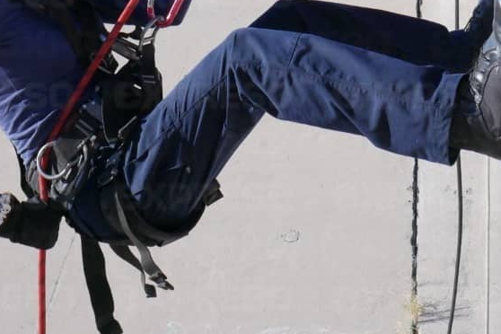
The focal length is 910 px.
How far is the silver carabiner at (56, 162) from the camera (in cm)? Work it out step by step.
Edge pixels: (35, 160), (80, 160)
Real size ≈ 12.8 cm
Apparent size = 80 - 35 = 45 px
Distance = focal length × real size / apparent size = 910 × 12.8 / 45 = 258.8 cm
